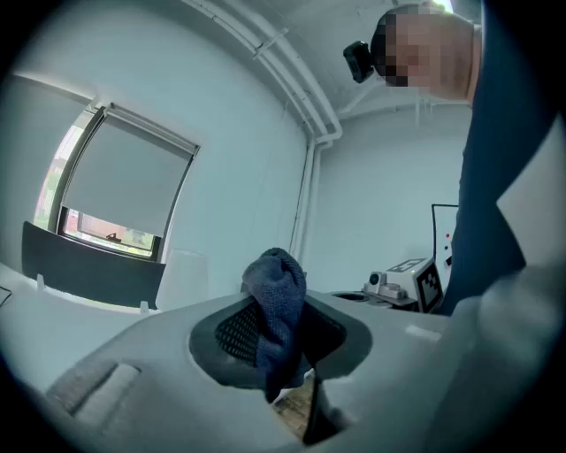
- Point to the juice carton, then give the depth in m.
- not found
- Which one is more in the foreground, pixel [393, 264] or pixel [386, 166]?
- pixel [393, 264]
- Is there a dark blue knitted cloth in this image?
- yes
